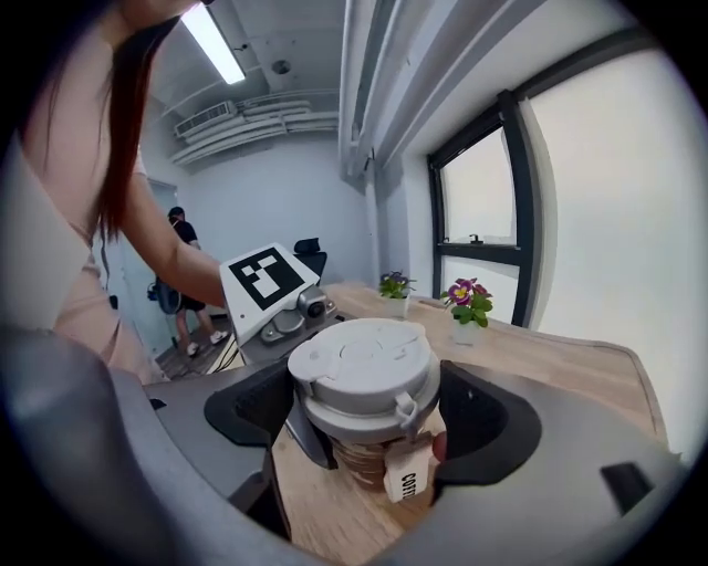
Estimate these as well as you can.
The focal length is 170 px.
The photo places point 304,130 at a depth of 1.83 meters.
The distance from point 233,254 to point 446,138 is 3.02 meters.
In the real scene, point 383,219 and point 415,186 are separated by 0.76 meters, point to point.
Seen from the camera, point 383,219 lies at a depth of 2.07 meters.
Of point 415,186 and point 233,254, the more distant from the viewpoint is point 233,254.
